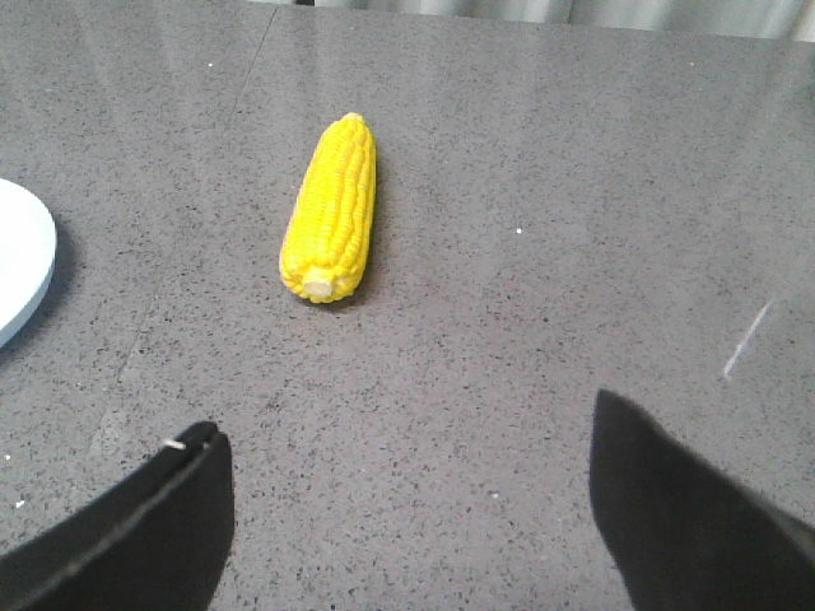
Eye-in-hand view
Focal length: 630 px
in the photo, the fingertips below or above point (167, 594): above
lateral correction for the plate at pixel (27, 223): left
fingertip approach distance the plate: 28.7 cm
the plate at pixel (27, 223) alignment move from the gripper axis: left: 24.1 cm; down: 2.9 cm
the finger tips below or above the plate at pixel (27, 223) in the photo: below
